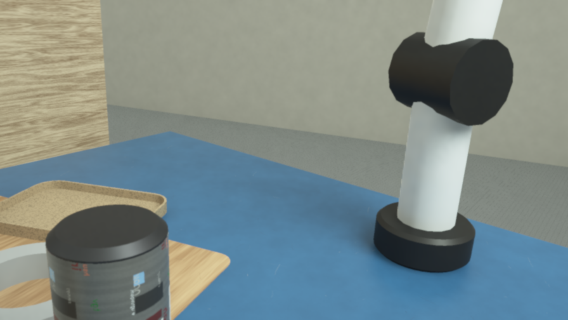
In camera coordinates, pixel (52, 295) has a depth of eight inches.
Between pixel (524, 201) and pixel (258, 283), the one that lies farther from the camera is pixel (524, 201).
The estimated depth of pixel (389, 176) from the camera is one hundred thirteen inches.
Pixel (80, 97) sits thirty-seven inches from the camera.
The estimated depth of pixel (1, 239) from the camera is eighteen inches.
